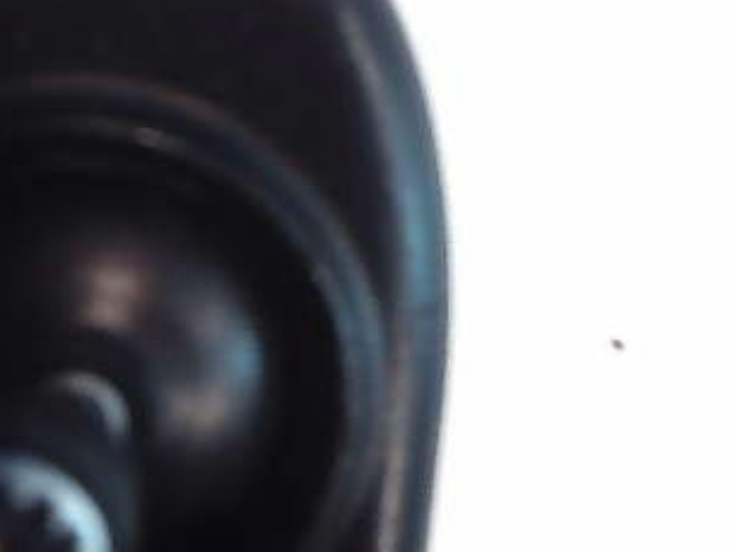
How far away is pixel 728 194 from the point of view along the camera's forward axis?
3.67 inches

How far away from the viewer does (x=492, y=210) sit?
93mm

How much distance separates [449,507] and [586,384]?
0.055ft

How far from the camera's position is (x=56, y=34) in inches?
2.13

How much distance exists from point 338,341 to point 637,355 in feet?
0.15

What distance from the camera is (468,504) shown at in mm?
101

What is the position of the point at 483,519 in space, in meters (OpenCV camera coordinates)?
(0.011, 0.022, 0.101)

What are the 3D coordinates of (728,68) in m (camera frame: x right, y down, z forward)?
(0.028, -0.016, 0.091)

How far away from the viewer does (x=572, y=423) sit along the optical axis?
3.89 inches

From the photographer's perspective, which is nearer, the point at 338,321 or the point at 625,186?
the point at 338,321

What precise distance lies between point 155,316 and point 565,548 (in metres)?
0.06

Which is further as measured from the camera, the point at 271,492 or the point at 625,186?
the point at 625,186

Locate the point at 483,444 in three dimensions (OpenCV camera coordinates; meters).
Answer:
(0.010, 0.015, 0.099)

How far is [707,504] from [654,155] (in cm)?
3.2

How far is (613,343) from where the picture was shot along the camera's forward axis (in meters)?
0.10

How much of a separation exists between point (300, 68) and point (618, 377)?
0.05 m

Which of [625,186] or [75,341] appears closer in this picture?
[75,341]

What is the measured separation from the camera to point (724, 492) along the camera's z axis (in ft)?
0.33

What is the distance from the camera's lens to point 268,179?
0.182 feet

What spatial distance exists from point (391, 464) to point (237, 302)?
12 millimetres

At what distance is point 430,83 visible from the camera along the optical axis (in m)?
0.09
